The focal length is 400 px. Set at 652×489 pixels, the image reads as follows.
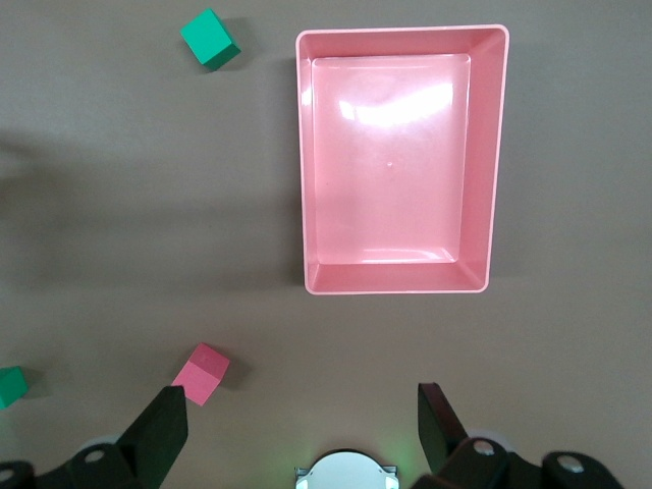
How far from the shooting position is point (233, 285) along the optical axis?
633 mm

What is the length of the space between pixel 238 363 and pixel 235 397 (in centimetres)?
7.0

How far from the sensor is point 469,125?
55.1cm

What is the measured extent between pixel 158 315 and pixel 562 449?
0.747 m

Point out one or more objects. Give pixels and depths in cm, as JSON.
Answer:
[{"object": "pink bin", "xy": [493, 154], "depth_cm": 48.2}]

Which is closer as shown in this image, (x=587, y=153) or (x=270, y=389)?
(x=587, y=153)

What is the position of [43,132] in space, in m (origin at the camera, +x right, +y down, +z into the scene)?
(-0.420, -0.167, 0.575)

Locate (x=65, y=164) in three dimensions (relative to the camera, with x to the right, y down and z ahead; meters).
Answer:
(-0.395, -0.123, 0.587)

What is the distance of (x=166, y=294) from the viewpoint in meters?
0.641

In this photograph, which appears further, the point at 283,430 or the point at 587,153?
the point at 283,430

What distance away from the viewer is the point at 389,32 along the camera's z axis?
1.451 ft

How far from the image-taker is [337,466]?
0.686 meters

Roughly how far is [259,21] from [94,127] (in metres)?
0.284

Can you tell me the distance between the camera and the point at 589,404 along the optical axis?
67.2cm

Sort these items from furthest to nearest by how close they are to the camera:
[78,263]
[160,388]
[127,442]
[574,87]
[160,388]
[78,263]
[574,87]
[127,442]

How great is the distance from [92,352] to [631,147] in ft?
2.976

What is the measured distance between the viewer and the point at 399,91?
1.789 ft

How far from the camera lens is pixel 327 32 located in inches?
17.41
